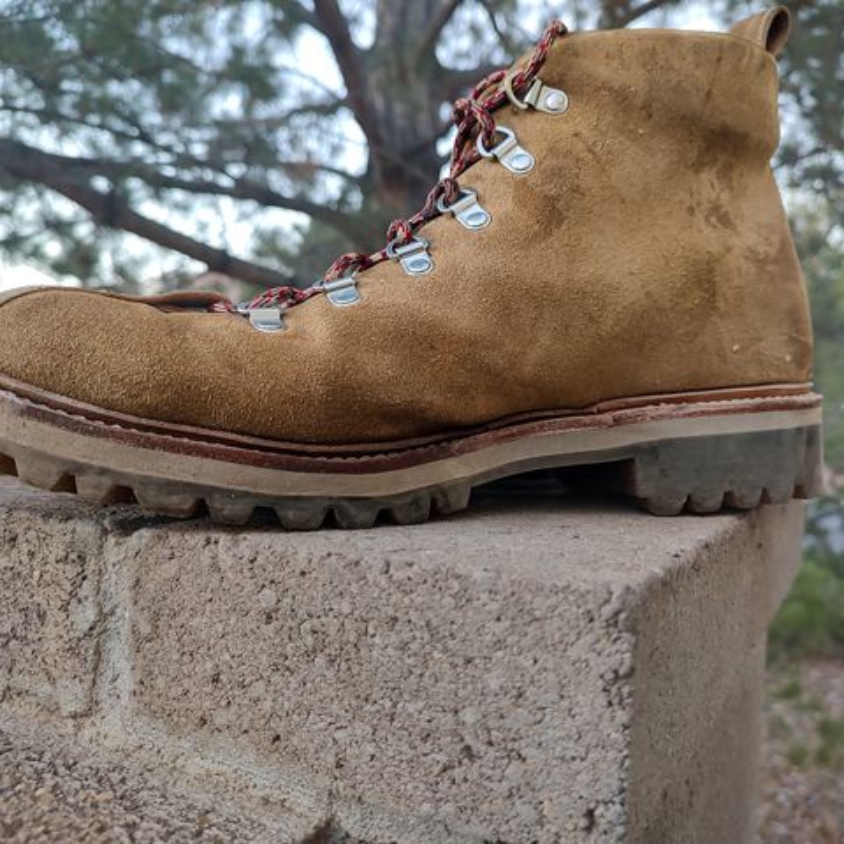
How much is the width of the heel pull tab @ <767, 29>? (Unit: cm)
2.2 cm
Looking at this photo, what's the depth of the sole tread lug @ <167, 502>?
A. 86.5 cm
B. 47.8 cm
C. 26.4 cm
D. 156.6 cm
B
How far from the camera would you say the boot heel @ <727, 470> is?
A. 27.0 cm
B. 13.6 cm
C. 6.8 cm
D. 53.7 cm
D
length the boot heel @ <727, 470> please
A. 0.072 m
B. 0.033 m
A
